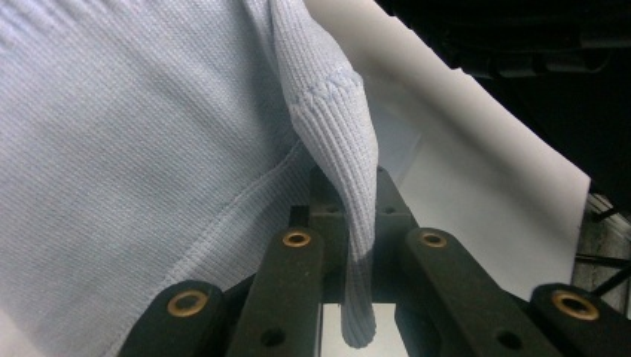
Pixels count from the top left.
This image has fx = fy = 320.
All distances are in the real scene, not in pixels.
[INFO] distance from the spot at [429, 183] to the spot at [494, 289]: 131 mm
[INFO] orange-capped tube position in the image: orange-capped tube not visible
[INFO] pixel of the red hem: not in this picture
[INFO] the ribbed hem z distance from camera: 89 mm
